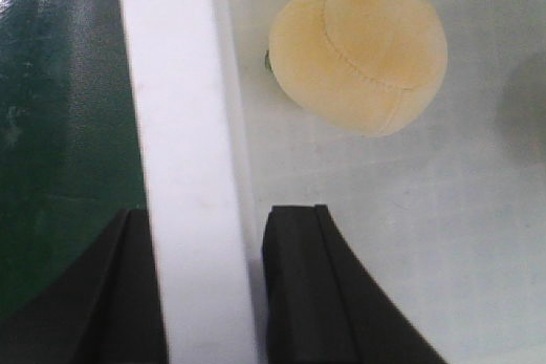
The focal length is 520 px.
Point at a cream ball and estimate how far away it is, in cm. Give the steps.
Pixel: (361, 51)
Endpoints: (284, 7), (437, 91)
Size in pixels = sqrt((437 - 284)^2 + (91 - 7)^2) = 175 px
Real size: about 8.4 cm
Distance = focal length * real size / size in pixels = 520 * 8.4 / 175 = 25.0 cm
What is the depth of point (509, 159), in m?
0.321
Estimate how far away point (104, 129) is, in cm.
30.3
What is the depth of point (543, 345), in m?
0.320
